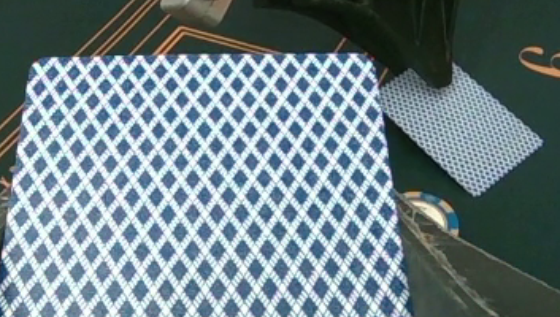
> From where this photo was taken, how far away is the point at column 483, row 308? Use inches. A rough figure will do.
About 3in.
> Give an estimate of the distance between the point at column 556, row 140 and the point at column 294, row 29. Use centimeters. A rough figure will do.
Roughly 20cm in a straight line.
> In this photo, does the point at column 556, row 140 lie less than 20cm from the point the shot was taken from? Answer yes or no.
No
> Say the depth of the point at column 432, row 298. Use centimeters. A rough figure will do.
Around 9cm.
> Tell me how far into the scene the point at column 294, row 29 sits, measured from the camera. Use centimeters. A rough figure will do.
51cm, roughly.
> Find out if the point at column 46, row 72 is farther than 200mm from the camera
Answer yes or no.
No
